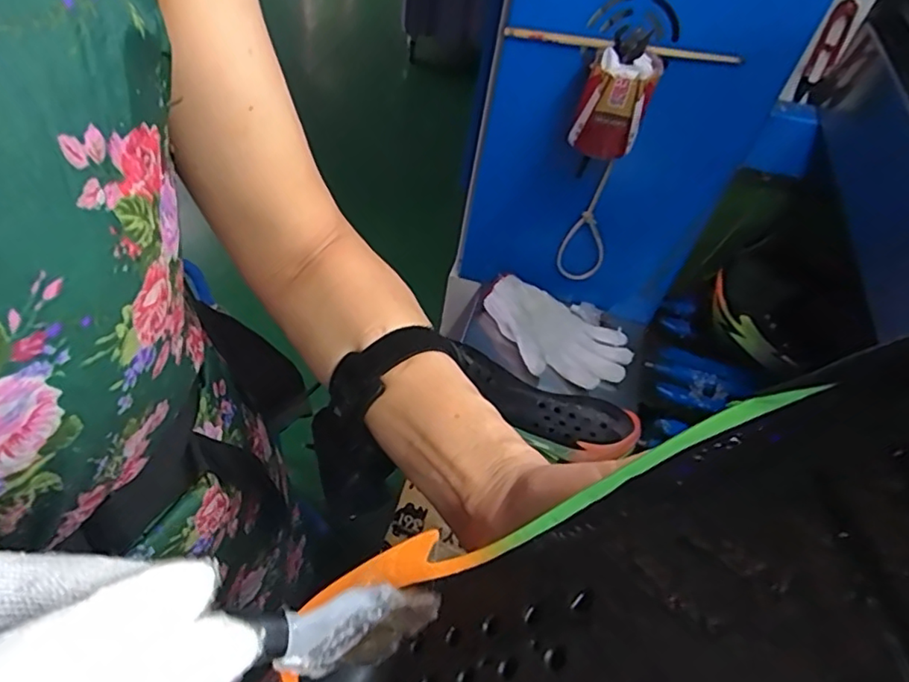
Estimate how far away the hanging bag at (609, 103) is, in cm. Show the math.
Edges: (646, 52), (602, 160)
Real size ≈ 12.0 cm
Size in pixels = √((646 − 602)² + (160 − 52)²) = 117 px
Focal length ≈ 580 px
Distance from the camera = focal length × real size / size in pixels = 580 × 12.0 / 117 = 59.5 cm
